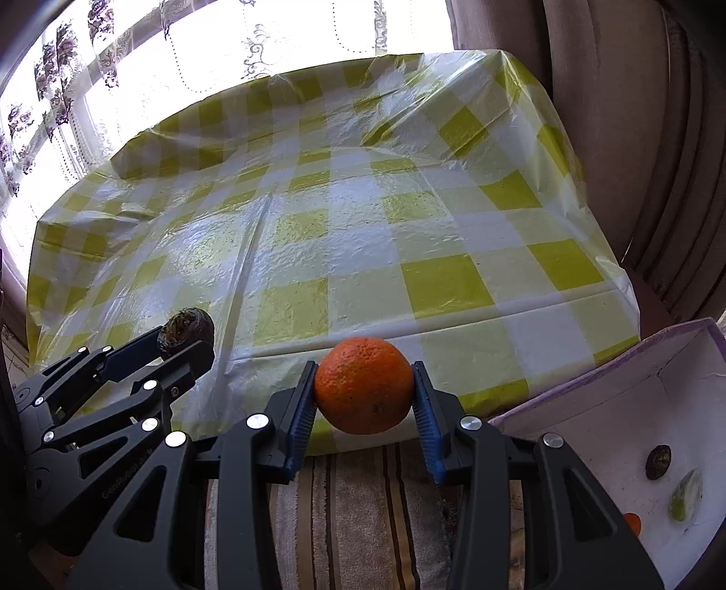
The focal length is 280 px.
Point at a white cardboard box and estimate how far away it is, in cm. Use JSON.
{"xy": [590, 400], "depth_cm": 14.5}
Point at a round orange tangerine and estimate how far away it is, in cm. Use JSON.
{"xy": [364, 385], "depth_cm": 9.7}
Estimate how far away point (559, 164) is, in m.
0.196
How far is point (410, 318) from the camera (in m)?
0.182
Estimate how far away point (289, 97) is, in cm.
47.1
